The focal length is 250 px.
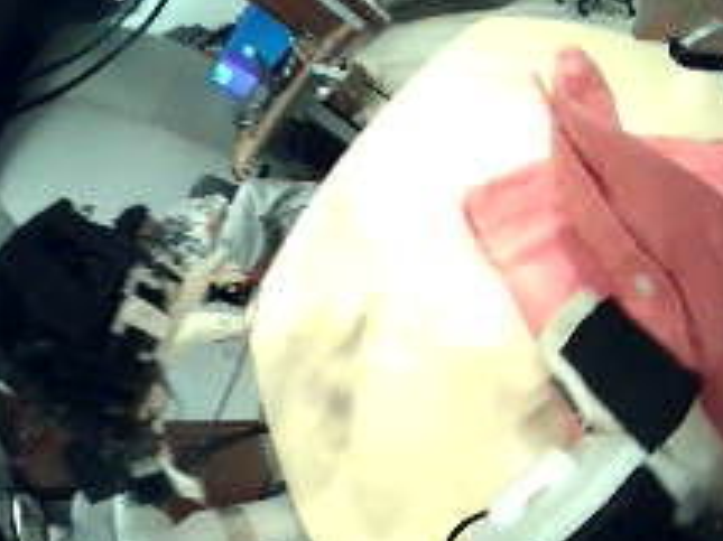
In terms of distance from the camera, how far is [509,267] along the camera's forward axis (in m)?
0.131

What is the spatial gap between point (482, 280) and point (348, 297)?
0.523ft

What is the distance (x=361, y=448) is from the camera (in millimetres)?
217

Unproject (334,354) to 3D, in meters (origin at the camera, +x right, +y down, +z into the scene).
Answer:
(-0.033, 0.096, 0.285)

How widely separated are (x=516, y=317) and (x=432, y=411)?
0.330ft

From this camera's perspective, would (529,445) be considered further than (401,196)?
No

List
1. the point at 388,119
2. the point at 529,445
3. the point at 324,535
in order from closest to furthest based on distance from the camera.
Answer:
the point at 529,445
the point at 324,535
the point at 388,119

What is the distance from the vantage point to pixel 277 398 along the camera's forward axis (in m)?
0.362

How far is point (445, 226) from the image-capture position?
0.222 meters

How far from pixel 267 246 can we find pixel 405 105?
1.061 meters

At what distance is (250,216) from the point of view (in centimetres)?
112.3

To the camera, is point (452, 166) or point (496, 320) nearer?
point (496, 320)

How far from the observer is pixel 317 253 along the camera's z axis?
1.231ft

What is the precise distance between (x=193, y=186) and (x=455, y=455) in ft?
6.283

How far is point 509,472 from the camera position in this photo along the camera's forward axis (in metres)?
0.117

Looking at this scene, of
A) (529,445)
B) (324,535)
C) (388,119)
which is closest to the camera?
(529,445)

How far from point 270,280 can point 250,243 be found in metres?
0.820

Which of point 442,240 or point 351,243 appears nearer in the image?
point 442,240

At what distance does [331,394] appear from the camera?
27.0 cm

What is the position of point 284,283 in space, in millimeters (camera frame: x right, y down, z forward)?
(-133, 21, 435)

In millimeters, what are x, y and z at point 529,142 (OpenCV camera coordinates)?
(140, -120, 182)

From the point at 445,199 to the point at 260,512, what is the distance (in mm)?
478

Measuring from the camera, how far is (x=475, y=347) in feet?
0.550
